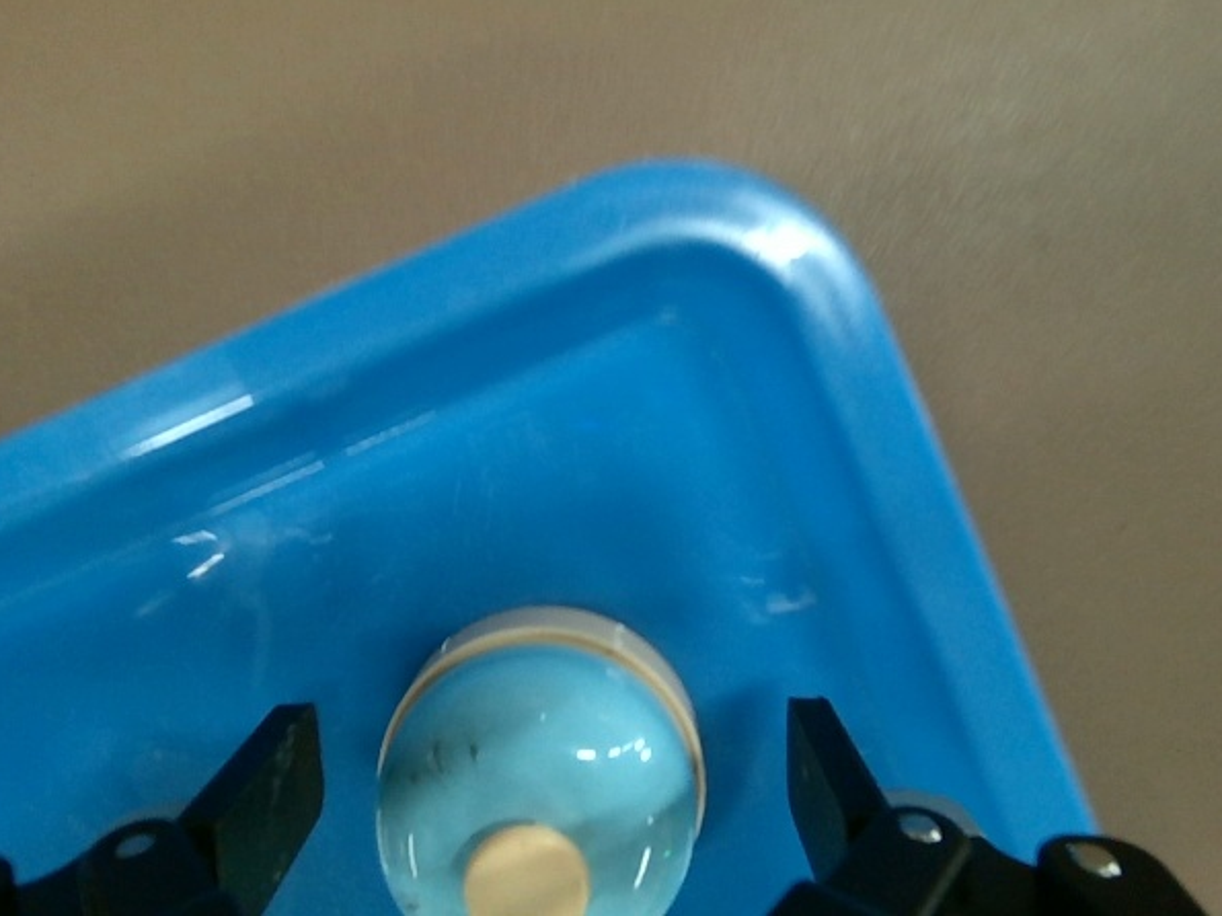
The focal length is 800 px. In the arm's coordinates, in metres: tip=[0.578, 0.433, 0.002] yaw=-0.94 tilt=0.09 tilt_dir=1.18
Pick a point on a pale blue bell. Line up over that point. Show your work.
Pale blue bell: pixel (543, 760)
Where the gripper would land: (554, 715)
Error right in the image ≈ 0.002 m
Error up in the image ≈ 0.006 m, after correcting for the viewing angle (in raw pixels, the point is below the landing spot)
Image right, in the arm's axes = (cos(yaw), sin(yaw)) = (cos(-0.94), sin(-0.94)) = (0.590, -0.808)
Image up, in the arm's axes = (-sin(yaw), cos(yaw)) = (0.808, 0.590)
Move = error right × image right + error up × image up = 0.002 × (0.590, -0.808) + 0.006 × (0.808, 0.590) = (0.006, 0.002) m
Goal = tip + move = (0.578, 0.433) + (0.006, 0.002) = (0.584, 0.435) m
Distance to move = √(0.006² + 0.002²) = 0.006 m
Lined up to begin with (within 0.02 m)? 0.006 < 0.02, so yes
